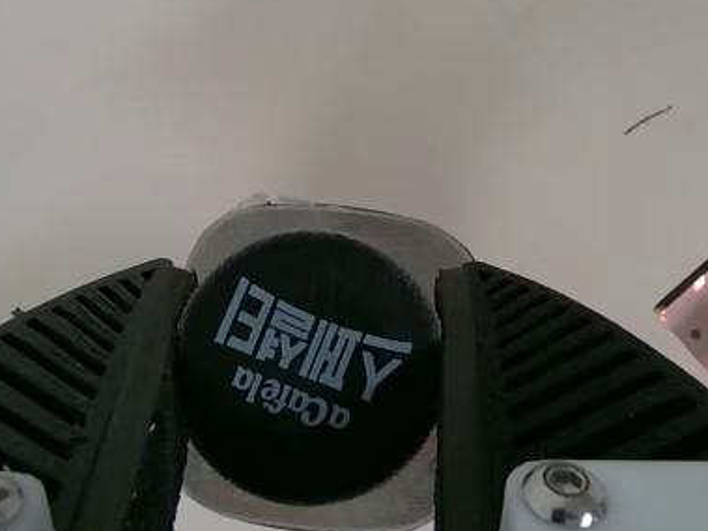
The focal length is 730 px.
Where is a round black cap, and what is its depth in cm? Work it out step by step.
Location: (307, 348)
Opposite edges: (307, 232), (307, 503)
Size in pixels = 503 - 232 = 271 px
True size ~ 3.9 cm
Distance from the camera = focal length * true size / size in pixels = 730 * 3.9 / 271 = 10.5 cm
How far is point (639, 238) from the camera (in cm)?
27.9
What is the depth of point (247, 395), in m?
0.102
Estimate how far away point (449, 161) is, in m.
0.290
